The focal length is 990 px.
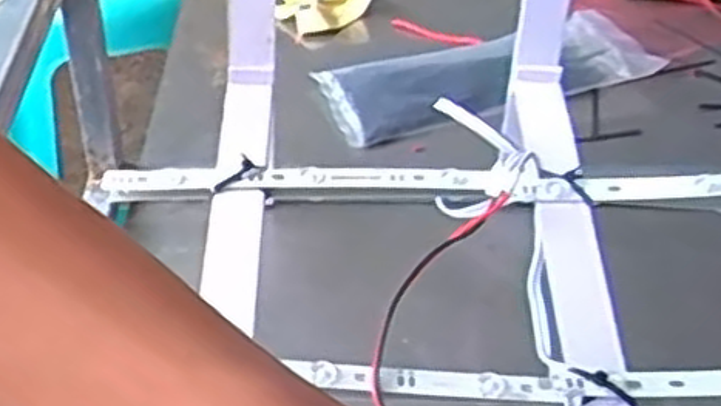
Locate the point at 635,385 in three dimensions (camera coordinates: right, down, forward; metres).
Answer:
(0.126, 0.083, 0.453)

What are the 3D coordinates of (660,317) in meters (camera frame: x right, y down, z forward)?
(0.218, 0.083, 0.724)

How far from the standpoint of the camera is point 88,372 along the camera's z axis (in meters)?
0.22

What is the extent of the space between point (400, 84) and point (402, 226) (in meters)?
0.16

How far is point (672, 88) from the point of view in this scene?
0.81 metres

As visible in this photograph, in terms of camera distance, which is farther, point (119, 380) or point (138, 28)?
point (138, 28)

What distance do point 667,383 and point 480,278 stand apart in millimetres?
189

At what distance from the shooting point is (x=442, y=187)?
55.4cm

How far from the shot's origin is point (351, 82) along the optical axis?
0.80 metres

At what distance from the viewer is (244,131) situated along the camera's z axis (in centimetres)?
61.8

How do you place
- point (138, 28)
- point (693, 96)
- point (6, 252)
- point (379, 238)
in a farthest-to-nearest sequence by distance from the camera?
point (138, 28)
point (693, 96)
point (379, 238)
point (6, 252)

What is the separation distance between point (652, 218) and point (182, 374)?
1.705ft

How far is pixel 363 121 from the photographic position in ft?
2.52

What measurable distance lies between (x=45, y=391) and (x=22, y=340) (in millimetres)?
13

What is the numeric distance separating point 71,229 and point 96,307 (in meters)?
0.02

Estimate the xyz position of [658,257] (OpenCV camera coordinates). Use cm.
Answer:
(20.9, 3.8, 69.8)

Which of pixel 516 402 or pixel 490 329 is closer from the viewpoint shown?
pixel 516 402

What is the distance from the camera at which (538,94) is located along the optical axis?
2.065ft

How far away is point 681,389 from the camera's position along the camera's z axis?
1.510 feet

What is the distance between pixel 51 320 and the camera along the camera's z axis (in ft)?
0.71

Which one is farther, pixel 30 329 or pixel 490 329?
pixel 490 329

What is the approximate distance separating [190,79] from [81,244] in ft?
2.02

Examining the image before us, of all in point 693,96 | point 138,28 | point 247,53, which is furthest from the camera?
point 138,28
